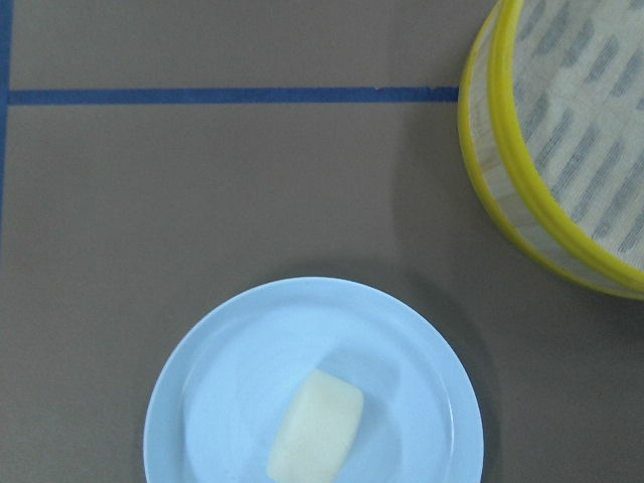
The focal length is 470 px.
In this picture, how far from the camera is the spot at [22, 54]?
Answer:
30.4 cm
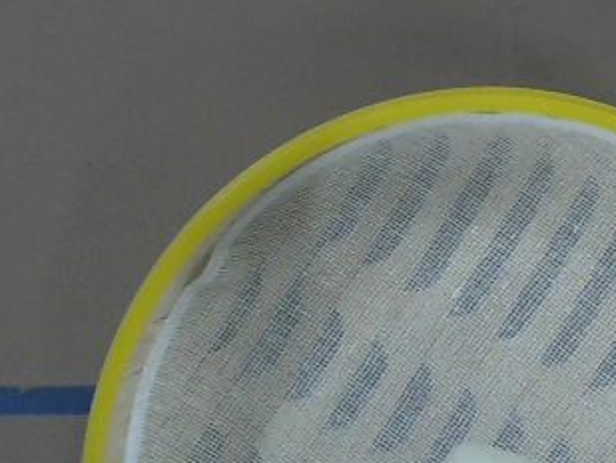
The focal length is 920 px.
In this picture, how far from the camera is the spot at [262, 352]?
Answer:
29.9 cm
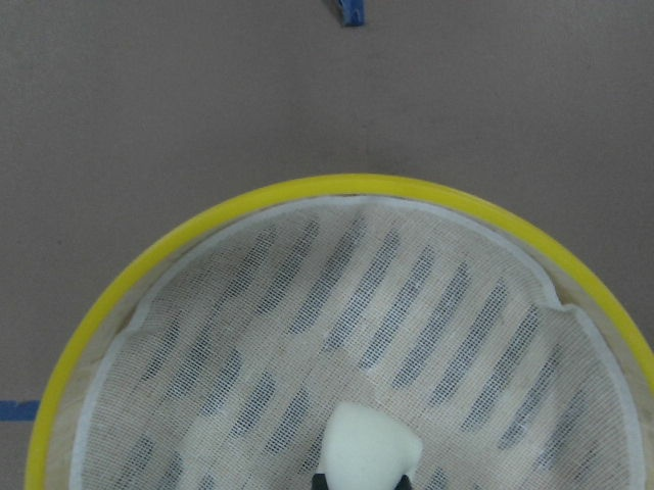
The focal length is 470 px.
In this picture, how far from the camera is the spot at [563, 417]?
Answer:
18.6 cm
